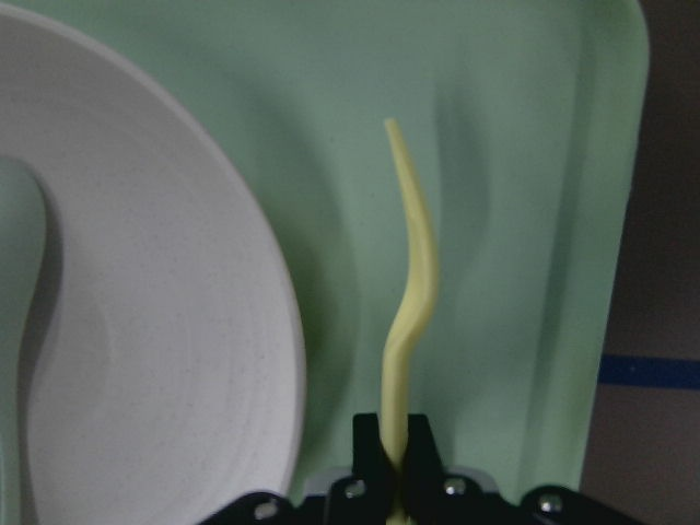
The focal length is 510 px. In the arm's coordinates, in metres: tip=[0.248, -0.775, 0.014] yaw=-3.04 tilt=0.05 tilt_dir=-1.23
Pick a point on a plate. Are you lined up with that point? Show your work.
Plate: at (161, 391)
Going straight down, the gripper lands at: (390, 447)
Offset right in the image ≈ -0.073 m
Offset up in the image ≈ 0.020 m
Image right, in the arm's axes = (cos(yaw), sin(yaw)) = (cos(-3.04), sin(-3.04)) = (-0.995, -0.101)
Image up, in the arm's axes = (-sin(yaw), cos(yaw)) = (0.101, -0.995)
Move = offset right × image right + offset up × image up = -0.073 × (-0.995, -0.101) + 0.020 × (0.101, -0.995) = (0.075, -0.013) m
Goal = tip + move = (0.248, -0.775) + (0.075, -0.013) = (0.323, -0.788) m
Distance to move = √(0.075² + (-0.013)²) = 0.076 m
Lined up (within 0.02 m)? 0.076 ≥ 0.02, so no
